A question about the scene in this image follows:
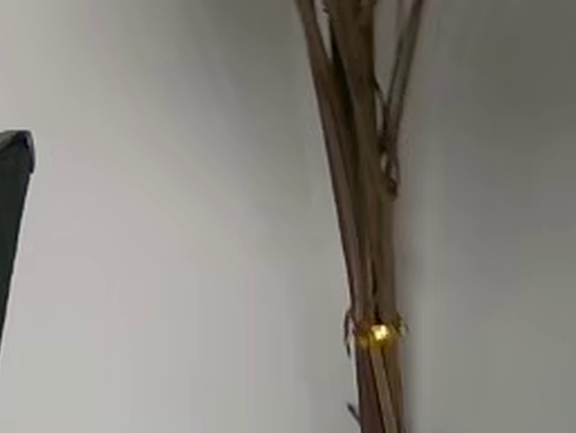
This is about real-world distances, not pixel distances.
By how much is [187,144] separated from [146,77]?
0.042 feet

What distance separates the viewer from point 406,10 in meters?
0.141

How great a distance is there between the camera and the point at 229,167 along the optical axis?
0.146 meters

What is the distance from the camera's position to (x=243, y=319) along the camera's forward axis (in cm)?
15.2

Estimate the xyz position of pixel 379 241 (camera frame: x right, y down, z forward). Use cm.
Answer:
(1.5, 0.4, 14.5)

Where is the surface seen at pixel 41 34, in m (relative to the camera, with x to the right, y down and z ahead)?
(-0.041, -0.030, 0.142)

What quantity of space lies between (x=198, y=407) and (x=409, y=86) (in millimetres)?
65

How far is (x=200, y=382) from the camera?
0.154 meters

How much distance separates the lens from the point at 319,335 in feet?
0.500

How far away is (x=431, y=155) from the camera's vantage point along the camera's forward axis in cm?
14.5

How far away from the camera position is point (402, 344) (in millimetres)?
153

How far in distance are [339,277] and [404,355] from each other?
1.7 centimetres

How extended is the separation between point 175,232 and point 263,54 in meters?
0.033

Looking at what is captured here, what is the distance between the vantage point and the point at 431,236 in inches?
5.82

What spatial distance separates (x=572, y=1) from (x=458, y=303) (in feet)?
0.172

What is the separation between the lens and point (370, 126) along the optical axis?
5.55 inches

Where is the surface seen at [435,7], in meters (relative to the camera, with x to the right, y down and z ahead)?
(0.024, -0.033, 0.140)
